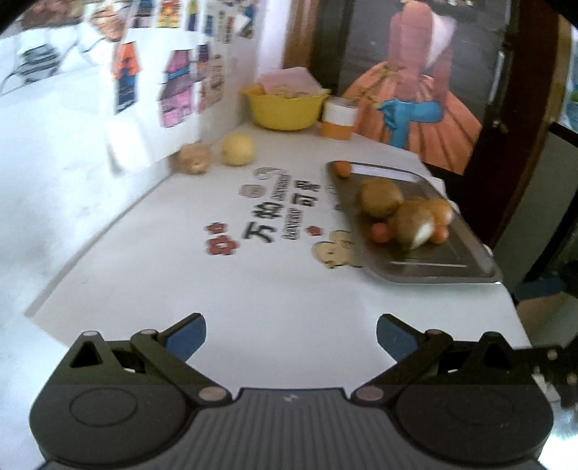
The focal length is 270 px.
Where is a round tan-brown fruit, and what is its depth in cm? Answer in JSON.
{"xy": [382, 198], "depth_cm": 31.8}
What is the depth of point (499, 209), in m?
0.814
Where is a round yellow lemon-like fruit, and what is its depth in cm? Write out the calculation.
Location: (237, 147)
Edge pixels: (221, 149), (254, 149)
Size in the image = 254 - 221 = 33 px
Real size ~ 5.1 cm
Distance from the camera = focal length * real size / size in the image = 270 * 5.1 / 33 = 41.7 cm
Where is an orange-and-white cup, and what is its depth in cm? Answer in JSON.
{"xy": [340, 115], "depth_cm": 56.7}
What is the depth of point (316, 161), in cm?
48.4
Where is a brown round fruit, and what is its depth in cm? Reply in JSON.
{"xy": [342, 167], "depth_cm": 43.2}
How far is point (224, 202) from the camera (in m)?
0.324
